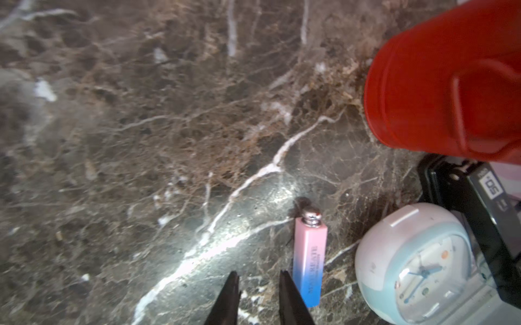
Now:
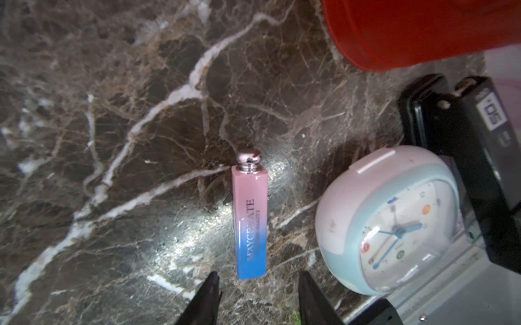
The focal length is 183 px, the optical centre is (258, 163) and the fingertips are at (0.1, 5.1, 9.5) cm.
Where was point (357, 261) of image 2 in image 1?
[393, 297]
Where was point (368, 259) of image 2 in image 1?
[399, 294]
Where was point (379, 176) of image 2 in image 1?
[408, 230]
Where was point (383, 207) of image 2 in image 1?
[414, 255]
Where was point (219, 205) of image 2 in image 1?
[282, 247]
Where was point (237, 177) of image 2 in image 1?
[304, 229]
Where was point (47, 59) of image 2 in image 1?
[190, 152]
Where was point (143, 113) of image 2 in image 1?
[241, 183]
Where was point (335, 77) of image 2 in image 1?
[371, 153]
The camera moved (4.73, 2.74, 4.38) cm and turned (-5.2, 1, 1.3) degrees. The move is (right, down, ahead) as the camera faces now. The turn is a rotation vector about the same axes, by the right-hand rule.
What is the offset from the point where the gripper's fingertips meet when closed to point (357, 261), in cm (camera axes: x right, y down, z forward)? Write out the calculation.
Match in image 1: (393, 297)
Lens distortion: small
Without the rotation = (393, 297) rotated by (5.2, -1, -1.3) degrees = (383, 269)
Disparity in x = 383 − 357 = 26 px
Pixels from centre = 383 − 258 = 125 px
Depth = (focal length × move right − pixels from centre × move ahead) ÷ disparity = (183 × 4.73 − 125 × 4.38) ÷ 26 = (865.59 − 547.5) ÷ 26 = 318.09 ÷ 26 = 12.2 cm
Right of the camera ≈ 6.6 cm
Down from the camera ≈ 6.2 cm
Offset = (right, down, depth) − fingertips = (6.6, 6.2, 12.2) − (0.1, 5.1, 9.5) = (6.5, 1.1, 2.7) cm
Between the fingers? no
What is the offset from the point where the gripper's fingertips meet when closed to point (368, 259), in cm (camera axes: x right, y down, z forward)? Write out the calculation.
Match in image 1: (399, 294)
Lens distortion: small
Without the rotation = (399, 294) rotated by (5.2, -1, -1.3) degrees = (389, 266)
Disparity in x = 389 − 368 = 21 px
Pixels from centre = 389 − 258 = 131 px
Depth = (focal length × move right − pixels from centre × move ahead) ÷ disparity = (183 × 4.73 − 131 × 4.38) ÷ 21 = (865.59 − 573.78) ÷ 21 = 291.81 ÷ 21 = 13.9 cm
Right of the camera ≈ 8.4 cm
Down from the camera ≈ 6.8 cm
Offset = (right, down, depth) − fingertips = (8.4, 6.8, 13.9) − (0.1, 5.1, 9.5) = (8.3, 1.7, 4.4) cm
Between the fingers? no
